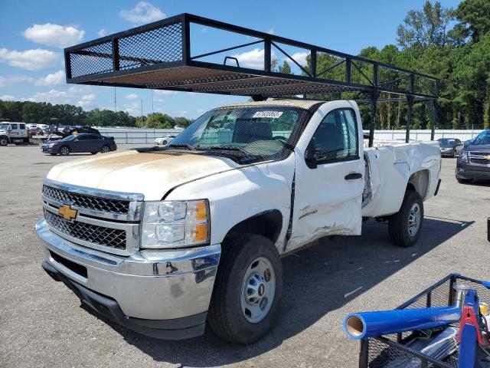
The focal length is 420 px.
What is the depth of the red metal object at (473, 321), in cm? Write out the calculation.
Opposite edges: (464, 306), (483, 345)
Actual span ≈ 24.6 cm
Span in pixels = √((483 - 464)² + (345 - 306)²) = 43 px
Distance from the camera = focal length × actual span / span in pixels = 420 × 24.6 / 43 = 240.3 cm
